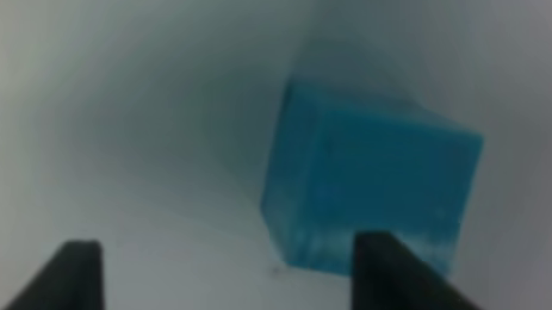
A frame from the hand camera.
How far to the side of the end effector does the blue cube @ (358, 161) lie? Right by 3.7 centimetres
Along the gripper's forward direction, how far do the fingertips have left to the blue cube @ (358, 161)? About 5.1 centimetres
